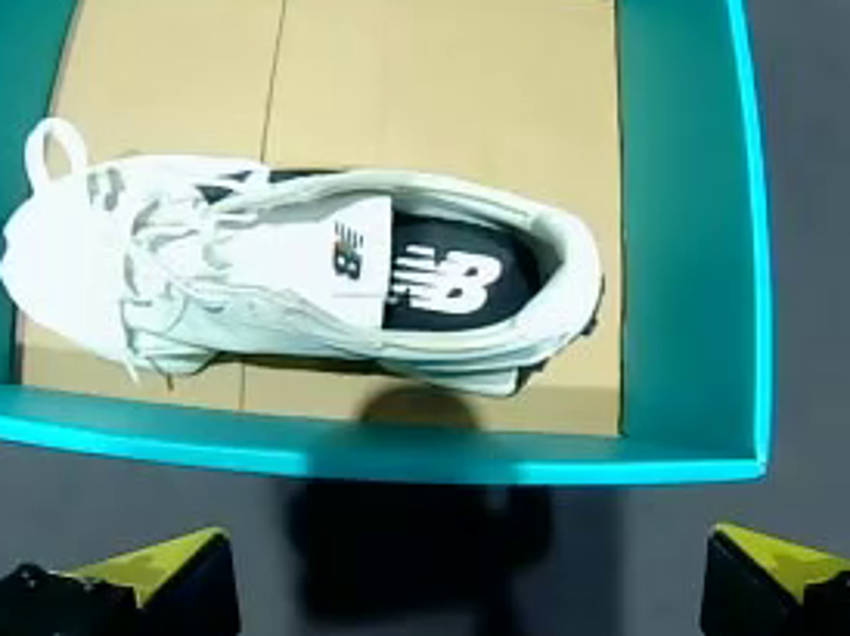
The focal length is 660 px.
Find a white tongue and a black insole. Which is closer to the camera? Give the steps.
White tongue: pixel (327, 249), depth ≈ 25.3 cm
Black insole: pixel (460, 274), depth ≈ 30.5 cm
Compare the depths: 25.3 < 30.5
Closer: white tongue
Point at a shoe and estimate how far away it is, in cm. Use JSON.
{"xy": [169, 265], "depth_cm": 24.5}
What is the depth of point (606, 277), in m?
0.372
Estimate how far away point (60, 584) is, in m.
0.071
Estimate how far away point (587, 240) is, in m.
0.234
